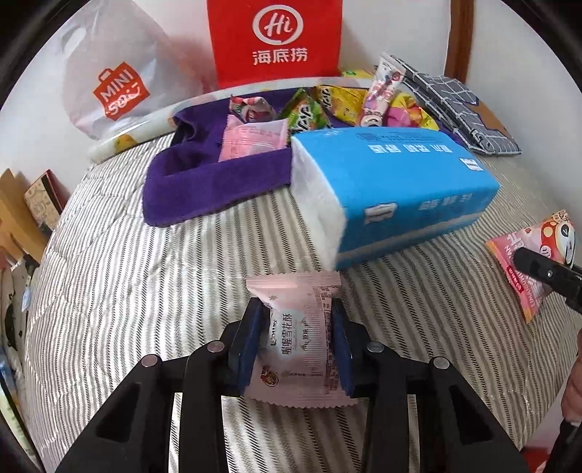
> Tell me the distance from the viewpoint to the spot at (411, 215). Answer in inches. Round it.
4 inches
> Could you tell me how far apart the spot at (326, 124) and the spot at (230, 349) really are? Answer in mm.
225 millimeters
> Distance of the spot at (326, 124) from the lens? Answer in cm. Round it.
21 centimeters
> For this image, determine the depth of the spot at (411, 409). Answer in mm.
88 millimeters
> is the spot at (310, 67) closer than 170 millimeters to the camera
no
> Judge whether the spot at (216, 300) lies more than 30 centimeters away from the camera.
no
